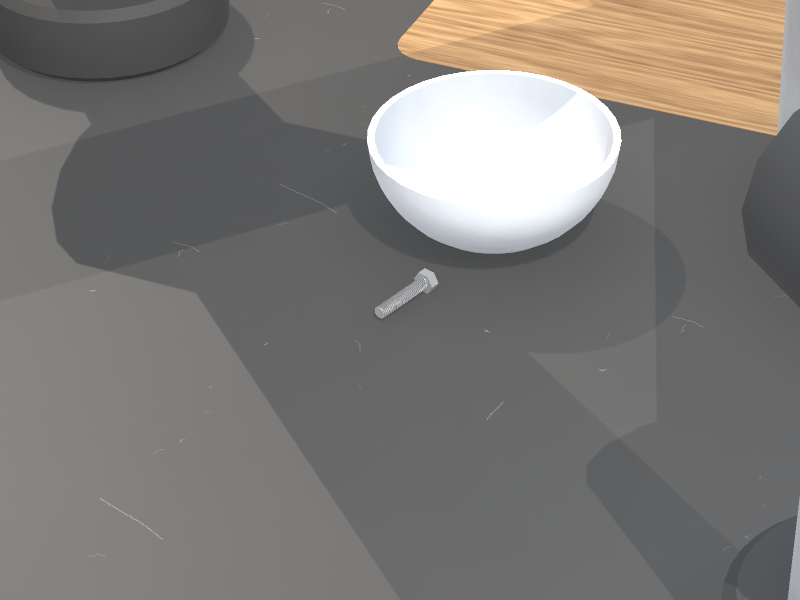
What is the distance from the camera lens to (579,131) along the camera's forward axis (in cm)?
88.5

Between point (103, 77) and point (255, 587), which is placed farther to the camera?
point (103, 77)

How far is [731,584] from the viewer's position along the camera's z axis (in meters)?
0.666

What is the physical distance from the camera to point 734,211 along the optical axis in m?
0.883

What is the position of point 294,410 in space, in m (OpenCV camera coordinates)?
(-0.037, 0.039, 0.789)

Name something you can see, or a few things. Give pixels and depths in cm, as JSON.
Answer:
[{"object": "bolt", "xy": [409, 292], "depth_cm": 83.4}]

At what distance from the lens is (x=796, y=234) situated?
57.9 cm

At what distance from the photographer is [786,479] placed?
754mm

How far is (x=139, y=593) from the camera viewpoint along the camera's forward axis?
716 millimetres

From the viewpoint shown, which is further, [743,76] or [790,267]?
[743,76]

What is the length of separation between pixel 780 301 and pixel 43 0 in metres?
0.345

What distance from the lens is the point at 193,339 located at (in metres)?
0.823

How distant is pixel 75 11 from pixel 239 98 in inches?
3.09

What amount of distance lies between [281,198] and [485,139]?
0.086 meters

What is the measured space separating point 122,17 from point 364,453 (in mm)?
273

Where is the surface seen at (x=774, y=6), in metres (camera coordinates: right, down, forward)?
(0.170, -0.133, 1.014)

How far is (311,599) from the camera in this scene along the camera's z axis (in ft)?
2.336

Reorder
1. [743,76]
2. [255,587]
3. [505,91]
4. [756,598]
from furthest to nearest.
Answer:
[743,76], [505,91], [255,587], [756,598]
